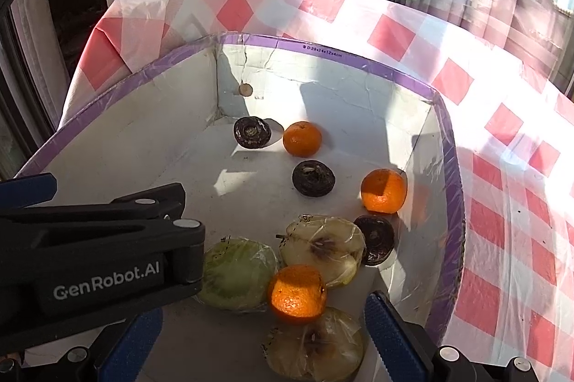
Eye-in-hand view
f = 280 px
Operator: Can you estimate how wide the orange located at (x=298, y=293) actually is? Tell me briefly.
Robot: Best guess: 1.4 in.
